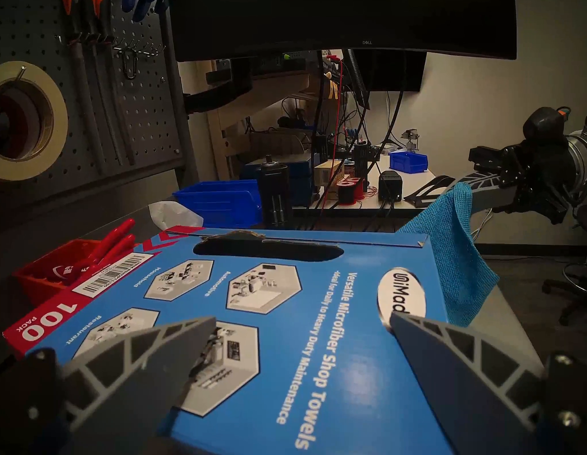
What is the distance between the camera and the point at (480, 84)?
From the viewpoint of this photo, the point at (480, 84) is 1.827 meters away.
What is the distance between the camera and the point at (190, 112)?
From the viewpoint of this photo, the point at (190, 112) is 0.649 meters away.
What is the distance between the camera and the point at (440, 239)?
From the viewpoint of this photo, the point at (440, 239) is 0.277 meters away.
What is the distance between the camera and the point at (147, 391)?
From the viewpoint of this photo, the point at (147, 391) is 0.071 meters away.
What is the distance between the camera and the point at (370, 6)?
From the viewpoint of this photo, the point at (370, 6) is 0.407 meters away.
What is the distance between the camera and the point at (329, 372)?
From the viewpoint of this photo, the point at (329, 372) is 0.093 meters away.
